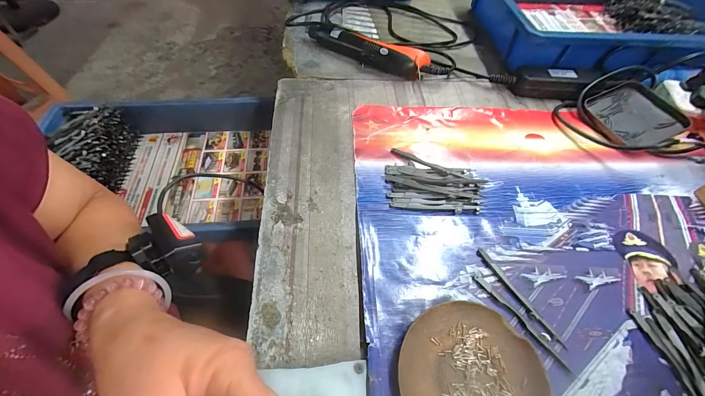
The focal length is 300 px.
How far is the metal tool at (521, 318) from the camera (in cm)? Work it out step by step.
Opposite edges: (473, 274), (571, 370)
True size across the view ≈ 12.4 cm
Size in the image = √((571 − 473)² + (370 − 274)²) = 137 px
Distance from the camera = focal length × true size / size in the image = 300 × 12.4 / 137 = 27.2 cm
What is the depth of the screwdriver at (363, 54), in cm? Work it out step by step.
Opposite edges: (307, 31), (429, 64)
True size across the view ≈ 20.6 cm
Size in the image = √((429 − 307)² + (64 − 31)²) = 126 px
Distance from the camera = focal length × true size / size in the image = 300 × 20.6 / 126 = 49.0 cm
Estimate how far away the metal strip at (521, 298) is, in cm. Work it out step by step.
Opposite edges: (477, 248), (564, 347)
True size across the view ≈ 12.5 cm
Size in the image = √((564 − 477)² + (347 − 248)²) = 132 px
Distance from the camera = focal length × true size / size in the image = 300 × 12.5 / 132 = 28.4 cm
